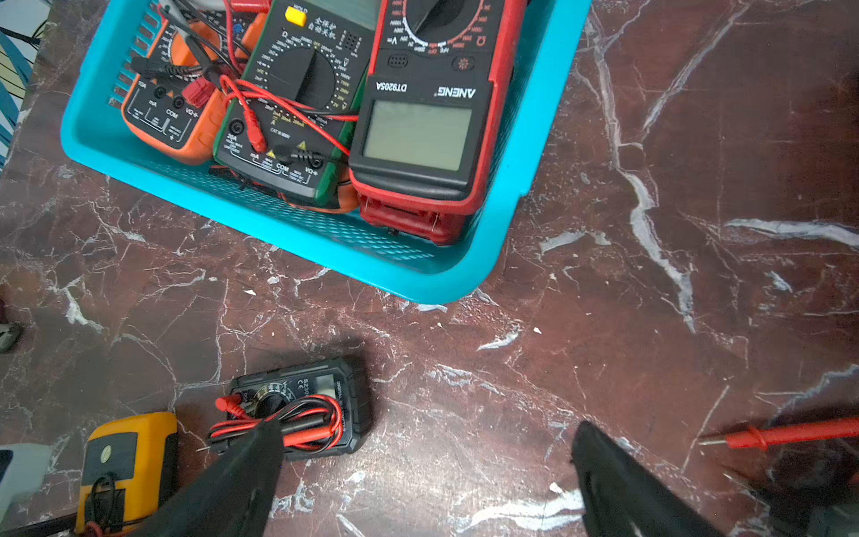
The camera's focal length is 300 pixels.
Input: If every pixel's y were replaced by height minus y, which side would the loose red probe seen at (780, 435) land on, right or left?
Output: right
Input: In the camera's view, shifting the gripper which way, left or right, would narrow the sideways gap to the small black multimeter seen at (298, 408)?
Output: left
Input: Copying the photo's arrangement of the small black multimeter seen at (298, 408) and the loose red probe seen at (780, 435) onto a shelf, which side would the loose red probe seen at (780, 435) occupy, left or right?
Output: right
